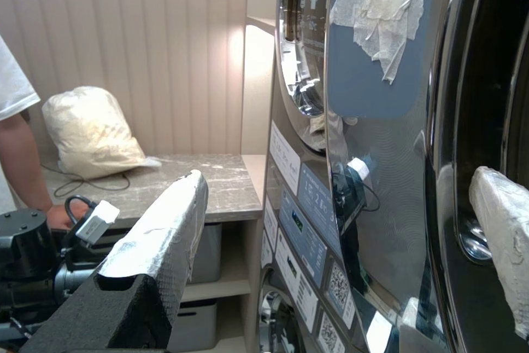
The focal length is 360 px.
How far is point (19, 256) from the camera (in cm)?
39.6
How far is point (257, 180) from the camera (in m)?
1.46
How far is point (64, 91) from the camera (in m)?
1.36
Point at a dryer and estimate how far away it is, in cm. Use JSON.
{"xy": [310, 333], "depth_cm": 79.5}
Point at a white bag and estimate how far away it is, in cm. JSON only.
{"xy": [99, 147], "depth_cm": 124.5}
